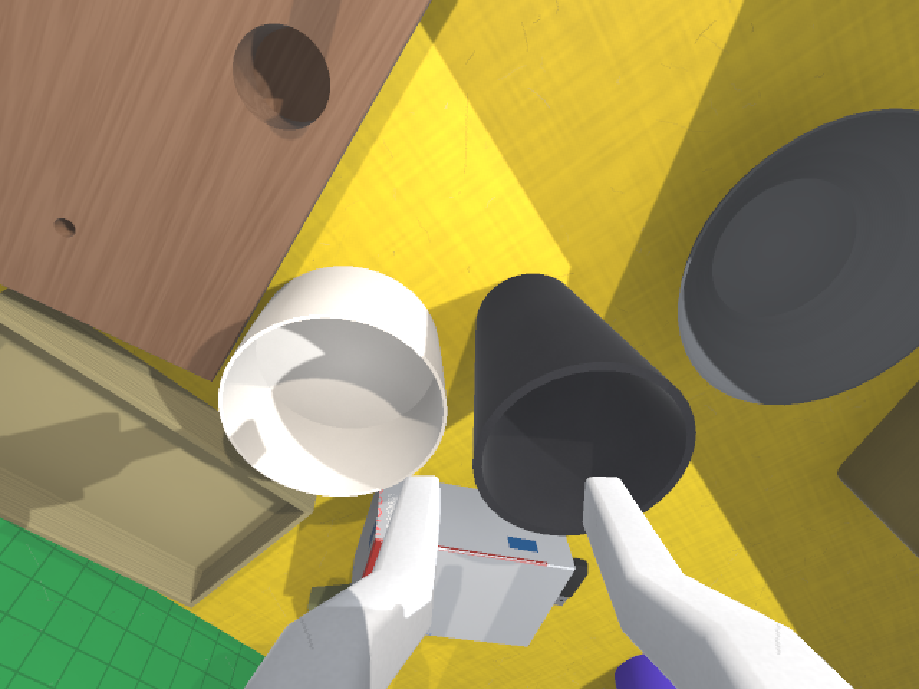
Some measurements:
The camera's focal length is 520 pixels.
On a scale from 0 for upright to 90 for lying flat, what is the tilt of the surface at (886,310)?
43 degrees
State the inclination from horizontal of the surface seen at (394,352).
0 degrees
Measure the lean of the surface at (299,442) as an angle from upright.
1 degree
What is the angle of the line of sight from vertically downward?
30 degrees
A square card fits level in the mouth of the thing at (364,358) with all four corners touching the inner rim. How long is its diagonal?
8.5 cm
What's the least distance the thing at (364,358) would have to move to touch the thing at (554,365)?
1.2 cm
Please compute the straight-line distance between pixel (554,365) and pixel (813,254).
16.2 cm
